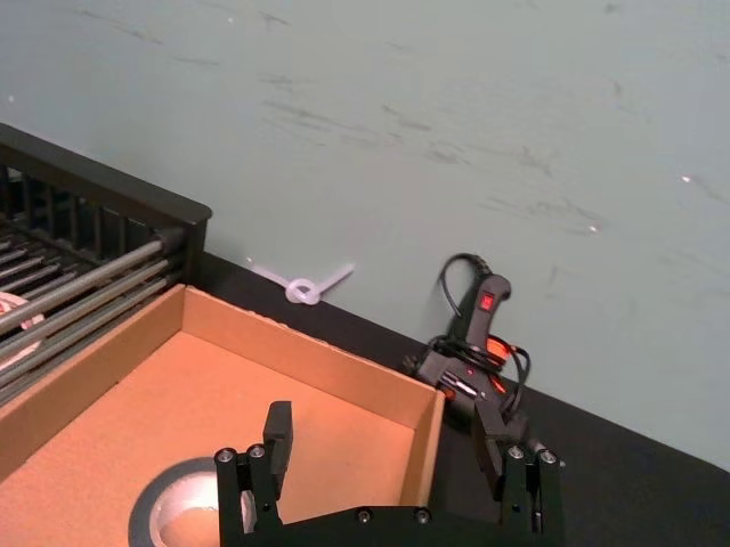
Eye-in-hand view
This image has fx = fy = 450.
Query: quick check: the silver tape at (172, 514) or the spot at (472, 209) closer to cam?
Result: The silver tape at (172, 514)
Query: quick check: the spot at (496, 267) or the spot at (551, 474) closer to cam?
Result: The spot at (551, 474)
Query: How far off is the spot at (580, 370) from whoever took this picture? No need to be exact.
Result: Approx. 0.36 meters
